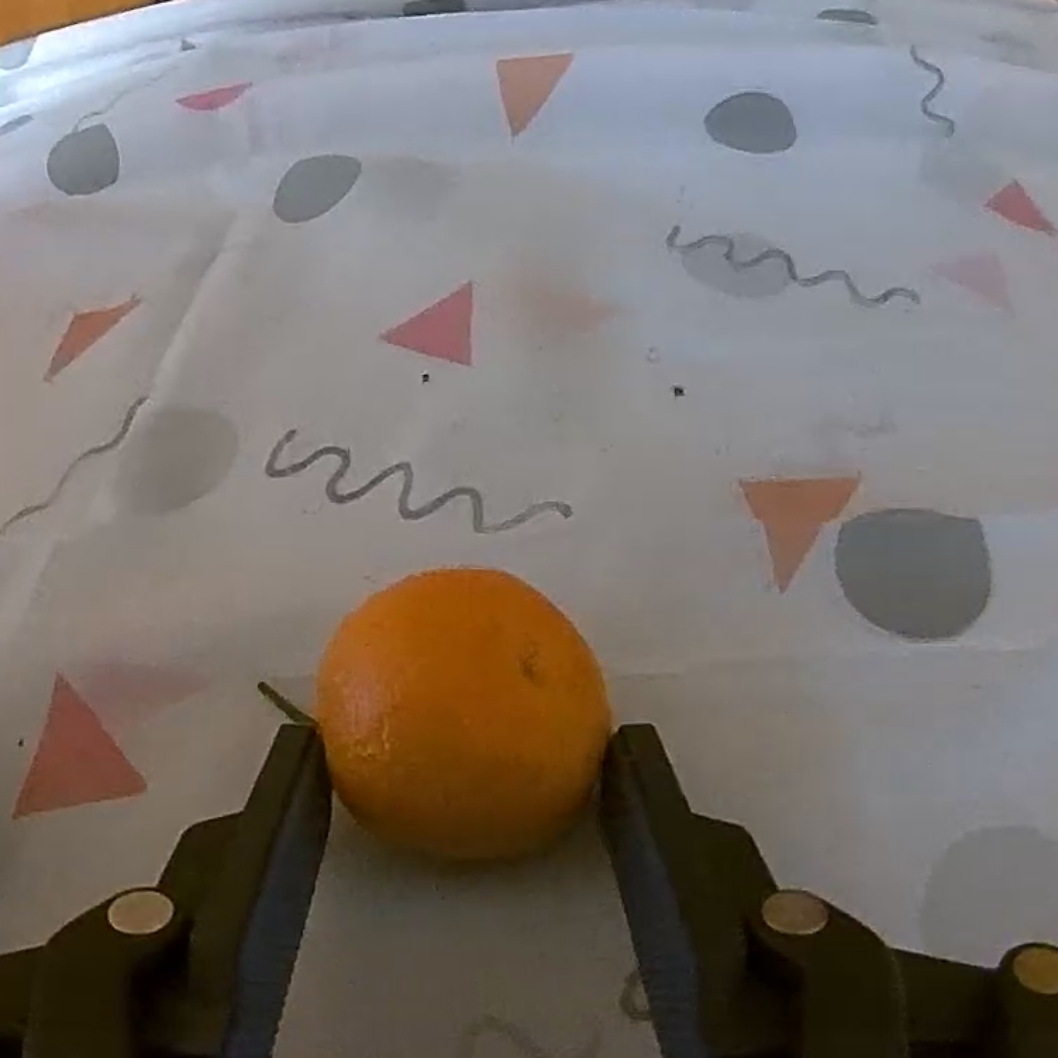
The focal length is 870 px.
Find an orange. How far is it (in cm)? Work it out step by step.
Location: (464, 699)
Edges: (434, 570), (491, 856)
Apparent size = √((491 - 434)² + (856 - 570)²) = 292 px
Real size ≈ 3.8 cm
Distance = focal length · real size / apparent size = 870 · 3.8 / 292 = 11.3 cm
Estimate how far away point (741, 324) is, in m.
0.19
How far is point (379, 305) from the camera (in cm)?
21.2
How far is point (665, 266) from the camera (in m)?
0.21
